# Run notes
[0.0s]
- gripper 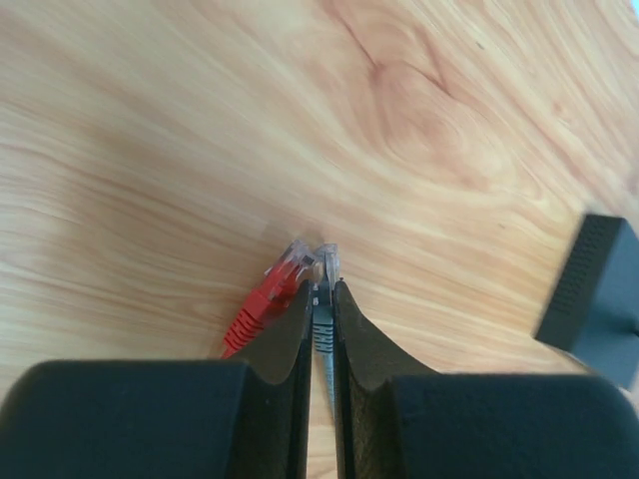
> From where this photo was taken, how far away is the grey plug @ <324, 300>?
0.145 metres
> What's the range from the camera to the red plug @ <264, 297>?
0.137 metres
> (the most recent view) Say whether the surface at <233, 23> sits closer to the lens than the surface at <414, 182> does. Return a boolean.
true
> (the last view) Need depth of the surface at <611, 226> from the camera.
0.263 metres
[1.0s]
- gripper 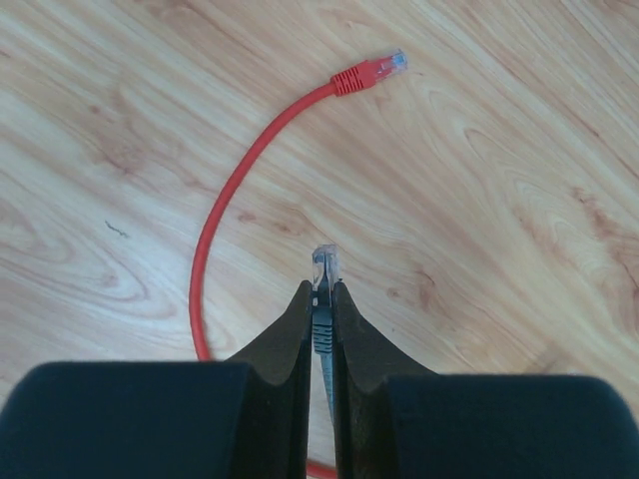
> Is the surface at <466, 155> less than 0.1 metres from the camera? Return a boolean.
false
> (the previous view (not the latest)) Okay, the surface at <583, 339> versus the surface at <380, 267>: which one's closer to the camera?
the surface at <380, 267>
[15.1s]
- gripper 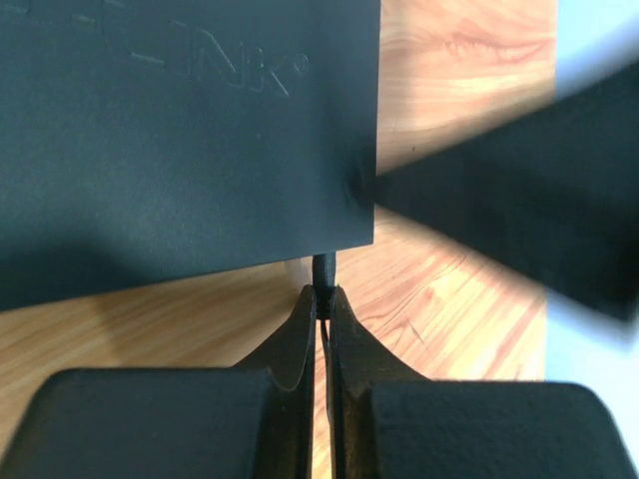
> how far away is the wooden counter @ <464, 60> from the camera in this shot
0.229 metres
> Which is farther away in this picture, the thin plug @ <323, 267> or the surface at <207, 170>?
the thin plug @ <323, 267>
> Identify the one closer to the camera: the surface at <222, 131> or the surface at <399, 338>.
the surface at <222, 131>
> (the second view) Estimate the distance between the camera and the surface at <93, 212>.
0.198 metres
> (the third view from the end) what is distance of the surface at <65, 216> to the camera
0.106 metres
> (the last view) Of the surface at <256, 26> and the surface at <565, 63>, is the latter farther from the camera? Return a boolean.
true
